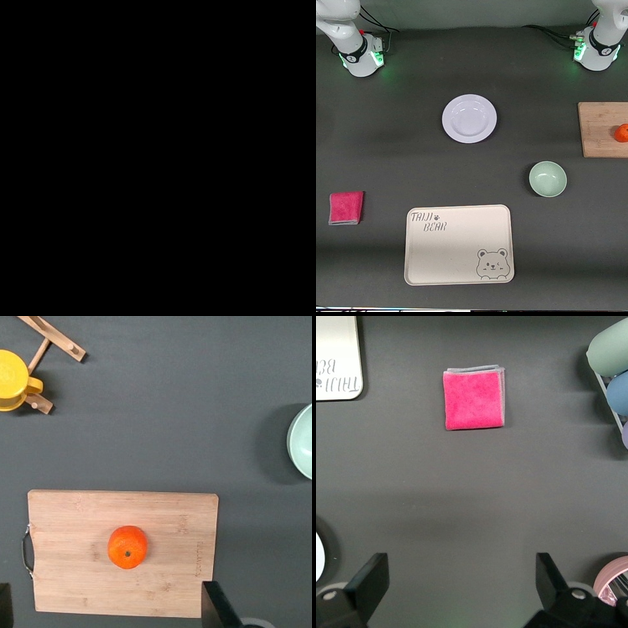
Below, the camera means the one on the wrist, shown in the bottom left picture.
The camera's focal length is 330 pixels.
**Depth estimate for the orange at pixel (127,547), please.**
The orange at pixel (127,547) sits 20.6 in from the camera.

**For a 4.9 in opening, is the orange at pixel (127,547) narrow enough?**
yes

